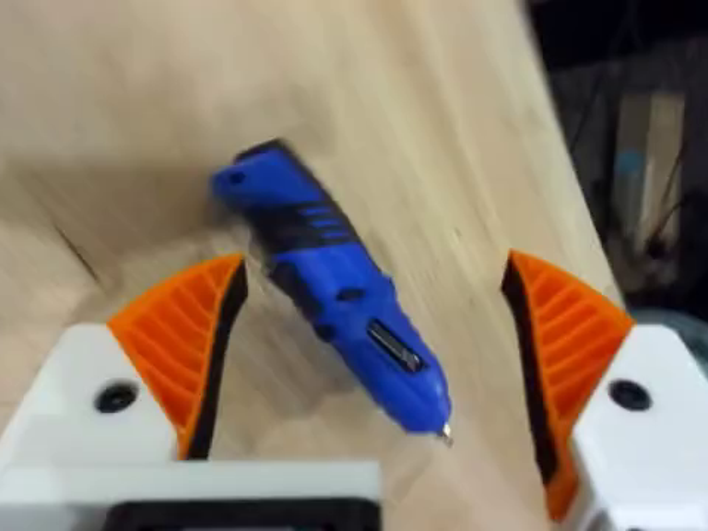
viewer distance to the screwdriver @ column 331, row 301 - 27.8 cm
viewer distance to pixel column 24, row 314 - 24.5 cm
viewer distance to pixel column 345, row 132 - 31.3 cm
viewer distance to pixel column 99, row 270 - 25.8 cm
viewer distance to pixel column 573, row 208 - 42.4 cm
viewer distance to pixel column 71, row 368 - 15.4 cm
